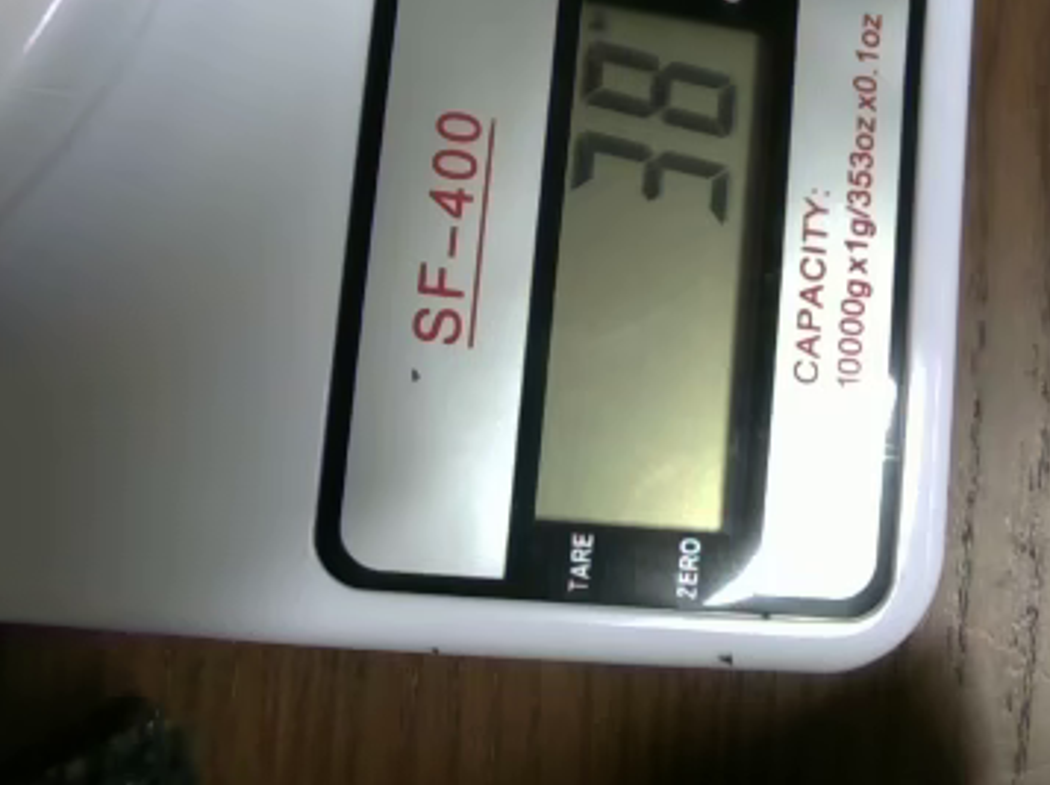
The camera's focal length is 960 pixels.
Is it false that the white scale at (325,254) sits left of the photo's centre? No.
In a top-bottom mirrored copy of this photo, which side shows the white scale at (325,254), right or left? Left.
